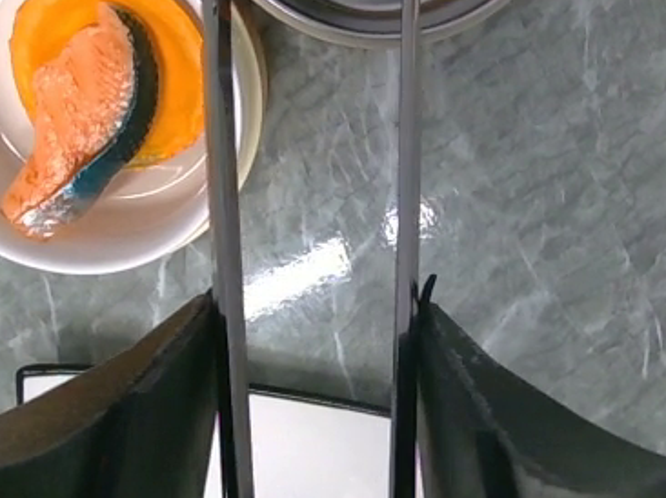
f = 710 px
I'm wondering how far point column 275, row 337 is from point column 370, row 255. Answer in centimetres. Format: JSON
=> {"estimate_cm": 5.5}
What's the distance to point column 170, row 115 from the camera position, in centimetres? Format: JSON
=> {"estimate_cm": 22.9}
Find the real distance, not the image one, between point column 170, row 115 and point column 603, row 211. Answer in centimetres. Format: JSON
=> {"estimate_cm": 17.1}
Can you tell me which is farther away, point column 603, row 211 or point column 53, row 29? Format: JSON
=> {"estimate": "point column 603, row 211"}
I want to know how far point column 370, row 364 is from point column 53, row 29. Answer in centimetres. Format: JSON
=> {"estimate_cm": 18.2}
Point column 370, row 364 closer than 70 cm to the lens? Format: JSON
=> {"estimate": true}
quick q: point column 370, row 255 under 20 cm from the cam? Format: JSON
=> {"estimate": false}
Say whether point column 275, row 337 is located less than 14 cm from the camera that shot this. Format: JSON
=> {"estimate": false}
